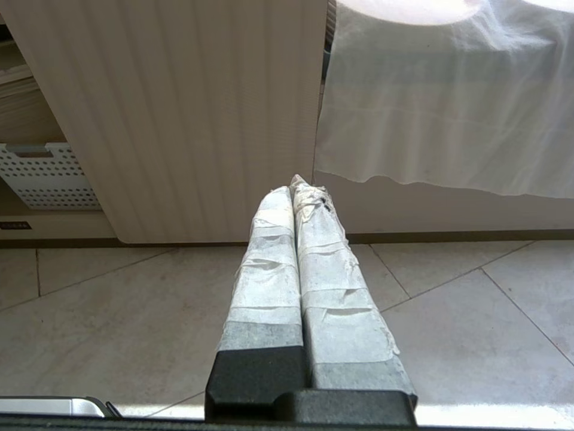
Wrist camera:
The camera is separated from the spot at pixel [107, 86] by 21.3 in.
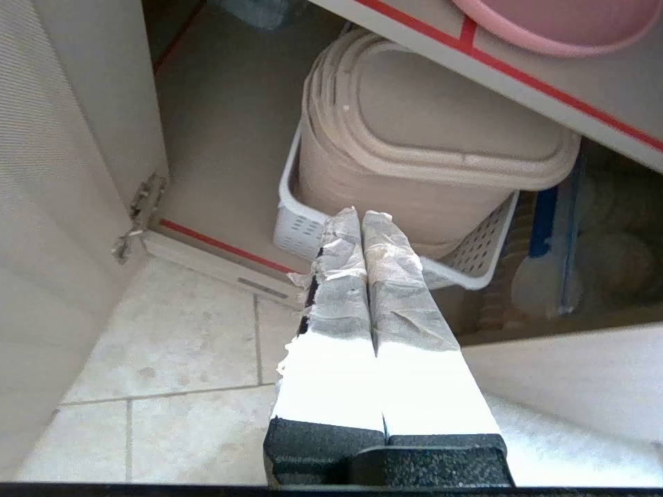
The camera is separated from the spot at pixel [632, 216] by 22.8 in.
